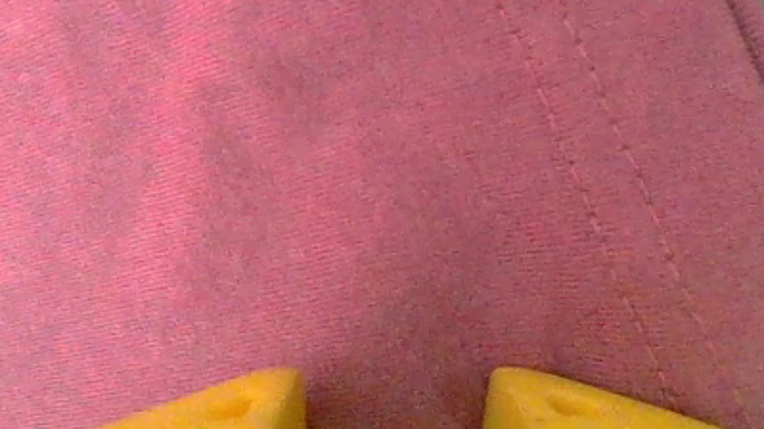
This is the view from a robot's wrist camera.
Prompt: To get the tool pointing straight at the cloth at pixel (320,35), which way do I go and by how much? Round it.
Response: 1 centimetre to the left, 4 centimetres up.

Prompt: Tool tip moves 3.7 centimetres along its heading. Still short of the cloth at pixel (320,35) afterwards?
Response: No.

